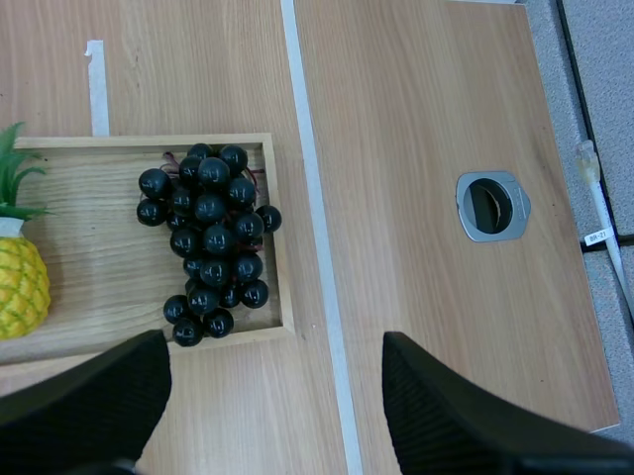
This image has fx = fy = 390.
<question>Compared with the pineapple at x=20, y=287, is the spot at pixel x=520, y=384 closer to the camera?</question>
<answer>no</answer>
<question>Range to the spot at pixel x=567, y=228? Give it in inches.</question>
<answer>approximately 15 in</answer>
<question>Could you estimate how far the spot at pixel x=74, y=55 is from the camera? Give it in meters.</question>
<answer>approximately 0.30 m</answer>
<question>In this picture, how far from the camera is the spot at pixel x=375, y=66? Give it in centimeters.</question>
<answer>approximately 37 cm</answer>
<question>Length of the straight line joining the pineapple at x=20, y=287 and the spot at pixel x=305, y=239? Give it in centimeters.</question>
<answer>approximately 19 cm</answer>
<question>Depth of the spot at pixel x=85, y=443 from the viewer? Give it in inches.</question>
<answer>approximately 3 in</answer>
